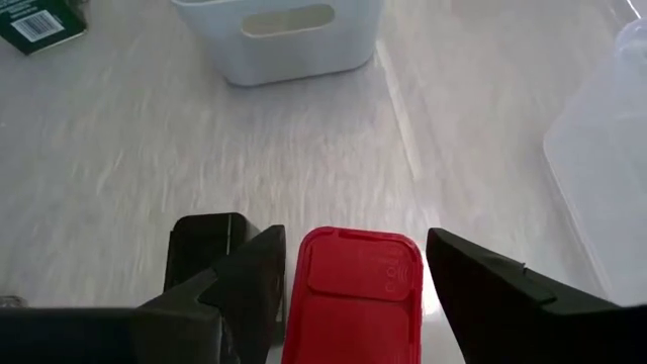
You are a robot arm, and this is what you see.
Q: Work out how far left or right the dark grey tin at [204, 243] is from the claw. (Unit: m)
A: 0.060 m to the left
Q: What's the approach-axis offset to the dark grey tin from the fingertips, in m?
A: 0.017 m
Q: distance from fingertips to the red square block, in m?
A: 0.022 m
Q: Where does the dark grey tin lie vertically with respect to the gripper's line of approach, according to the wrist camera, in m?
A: 0.012 m down
